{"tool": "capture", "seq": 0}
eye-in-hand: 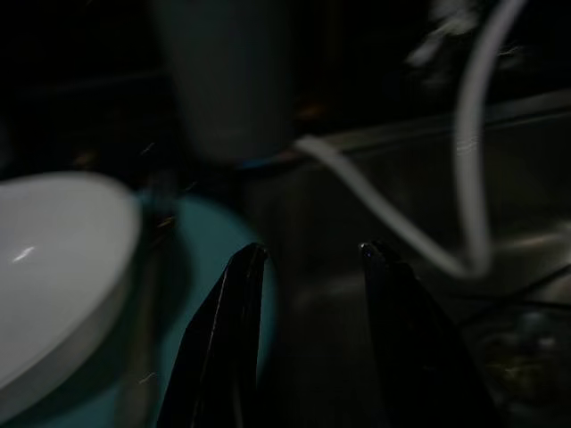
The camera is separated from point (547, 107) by 15.3in.
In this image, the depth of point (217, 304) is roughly 3.0in.
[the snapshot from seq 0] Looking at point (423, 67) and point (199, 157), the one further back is point (423, 67).
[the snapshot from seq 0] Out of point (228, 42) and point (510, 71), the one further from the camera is point (510, 71).
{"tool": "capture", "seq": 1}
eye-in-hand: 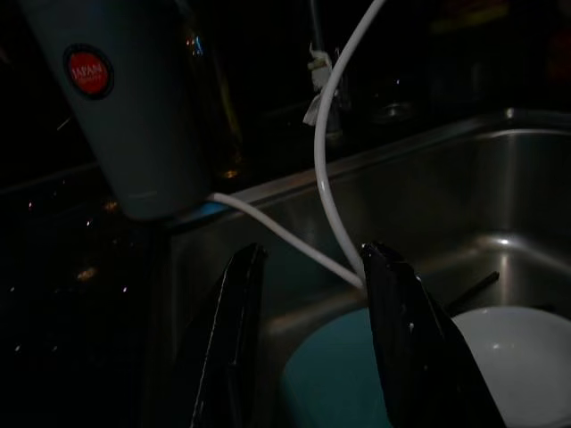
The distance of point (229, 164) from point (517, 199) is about 15.4in.
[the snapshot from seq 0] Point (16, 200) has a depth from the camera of 8.7in.
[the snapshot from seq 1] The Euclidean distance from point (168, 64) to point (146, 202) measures 5.5in.
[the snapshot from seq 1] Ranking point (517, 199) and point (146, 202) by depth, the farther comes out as point (517, 199).
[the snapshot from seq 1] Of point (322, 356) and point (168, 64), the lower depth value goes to point (168, 64).
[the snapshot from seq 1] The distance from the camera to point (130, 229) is 15.2in.
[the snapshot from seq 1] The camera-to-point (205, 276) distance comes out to 15.5in.
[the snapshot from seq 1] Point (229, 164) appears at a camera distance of 18.0in.
